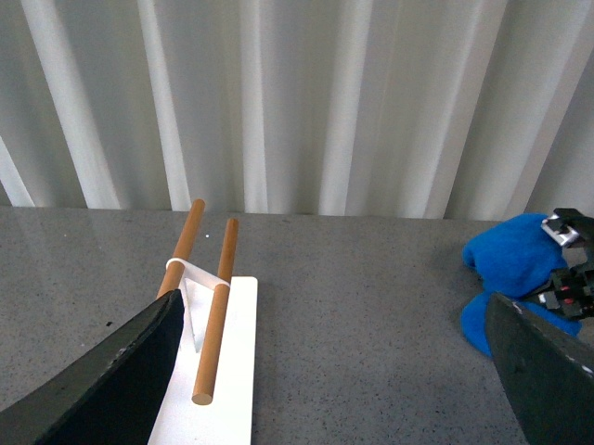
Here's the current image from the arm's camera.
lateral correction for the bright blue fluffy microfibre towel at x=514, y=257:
Right 0.243 metres.
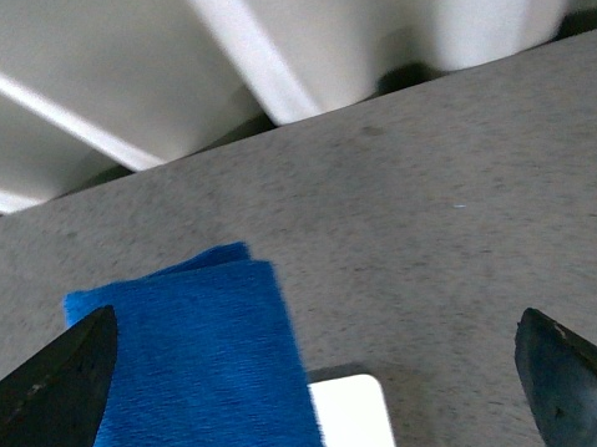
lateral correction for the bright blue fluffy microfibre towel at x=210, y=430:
Left 0.032 metres.
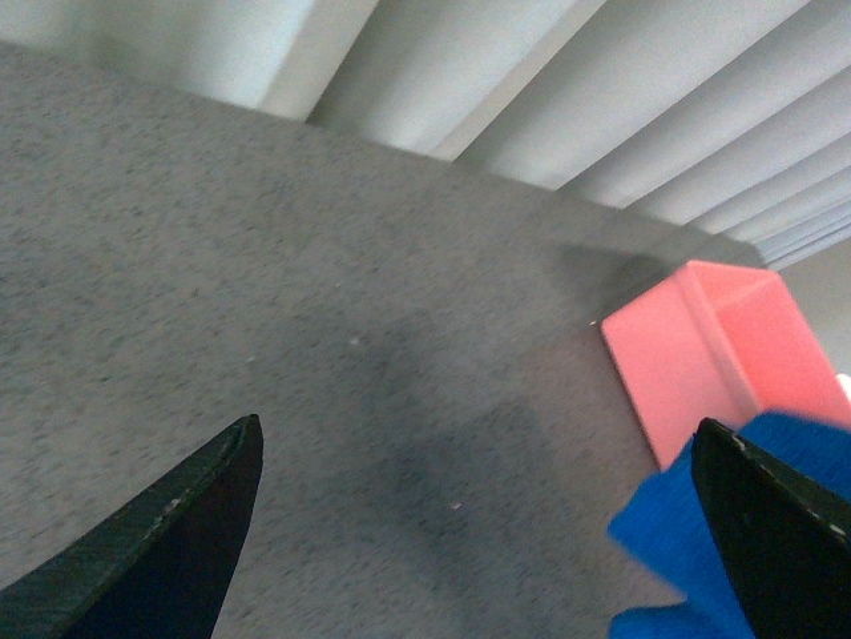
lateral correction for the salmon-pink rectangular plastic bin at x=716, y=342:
Right 0.233 metres.
